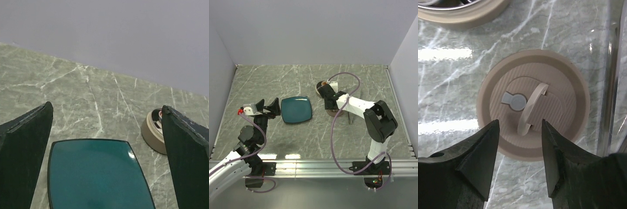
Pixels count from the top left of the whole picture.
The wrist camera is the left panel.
Prompt: How far does the hand have to reach forward to get level with the square teal plate at [99, 176], in centimeters? Tell me briefly.
Response: Something like 3.9 centimetres.

Prompt: I need to center on the square teal plate at [99, 176]. Shift left or right? Tell me briefly.
Response: Left, judging by the image.

